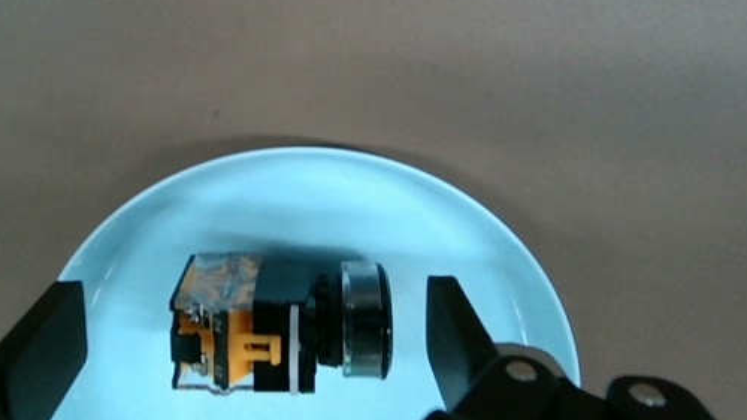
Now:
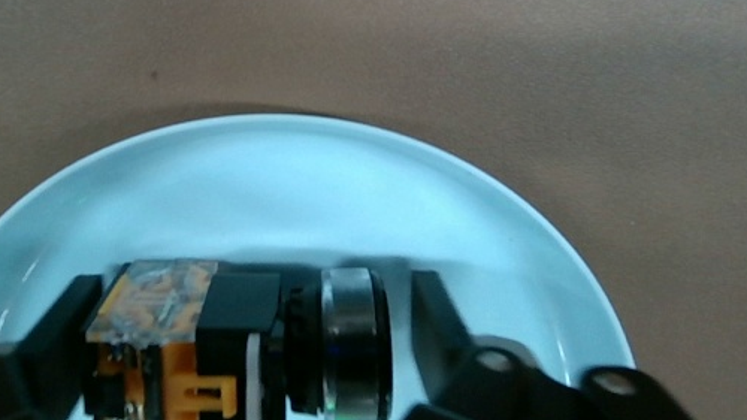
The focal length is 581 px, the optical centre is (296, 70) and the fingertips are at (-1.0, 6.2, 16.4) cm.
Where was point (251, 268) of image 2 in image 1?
[285, 259]
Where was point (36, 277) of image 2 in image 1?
[121, 267]
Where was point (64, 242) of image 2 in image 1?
[142, 242]
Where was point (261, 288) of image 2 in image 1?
[296, 274]
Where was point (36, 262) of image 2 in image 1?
[120, 257]
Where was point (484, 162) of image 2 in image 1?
[465, 182]
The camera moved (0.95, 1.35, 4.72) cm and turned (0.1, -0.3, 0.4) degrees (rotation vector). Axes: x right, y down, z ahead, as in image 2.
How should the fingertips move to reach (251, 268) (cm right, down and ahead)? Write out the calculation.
Match in image 1: (285, 259)
Lens distortion: small
With the camera's turn undone = (285, 259) rotated by (-0.1, 0.3, -0.4) degrees = (289, 260)
Parallax in x = 289 − 251 = 38 px
Pixels from centre = 289 − 296 = -7 px
Depth = (focal length × move right − pixels from centre × move ahead) ÷ parallax = (581 × 0.95 − (-7) × 4.72) ÷ 38 = (551.95 − (-33.04)) ÷ 38 = 584.99 ÷ 38 = 15.4 cm
Right of the camera = (x − centre x) × depth ÷ focal length = (251 − 296) × 15.4 ÷ 581 = -1.2 cm
Down from the camera = (y − centre y) × depth ÷ focal length = (268 − 70) × 15.4 ÷ 581 = 5.2 cm
From the fingertips = (right, down, depth) − fingertips = (-1.2, 5.2, 15.4) − (-1.0, 6.2, 16.4) = (-0.2, -1.0, -1.0) cm
Between the fingers? maybe
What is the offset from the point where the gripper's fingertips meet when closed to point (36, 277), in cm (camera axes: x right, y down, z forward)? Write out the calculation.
Match in image 1: (121, 267)
Lens distortion: small
With the camera's turn undone = (121, 267) rotated by (-0.1, 0.3, -0.4) degrees = (126, 269)
Parallax in x = 126 − 36 = 90 px
Pixels from centre = 126 − 296 = -170 px
Depth = (focal length × move right − pixels from centre × move ahead) ÷ parallax = (581 × 0.95 − (-170) × 4.72) ÷ 90 = (551.95 − (-802.4)) ÷ 90 = 1354.35 ÷ 90 = 15.0 cm
Right of the camera = (x − centre x) × depth ÷ focal length = (36 − 296) × 15.0 ÷ 581 = -6.7 cm
Down from the camera = (y − centre y) × depth ÷ focal length = (277 − 70) × 15.0 ÷ 581 = 5.3 cm
From the fingertips = (right, down, depth) − fingertips = (-6.7, 5.3, 15.0) − (-1.0, 6.2, 16.4) = (-5.7, -0.9, -1.4) cm
Between the fingers? no
